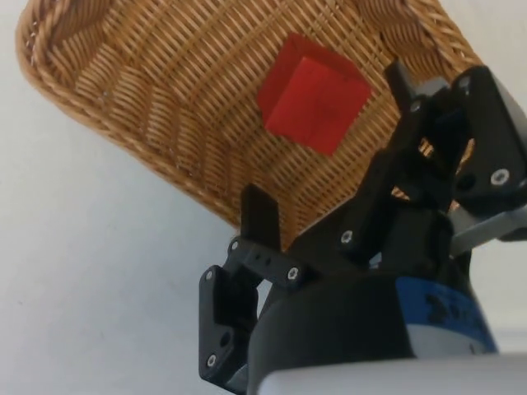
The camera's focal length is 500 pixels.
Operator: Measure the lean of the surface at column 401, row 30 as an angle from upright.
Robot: 24°.
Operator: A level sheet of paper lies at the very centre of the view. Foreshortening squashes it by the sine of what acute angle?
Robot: 52°.
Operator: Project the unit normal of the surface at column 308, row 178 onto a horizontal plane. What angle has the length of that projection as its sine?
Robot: 6°.
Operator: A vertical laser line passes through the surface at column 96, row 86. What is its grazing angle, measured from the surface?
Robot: 17°.
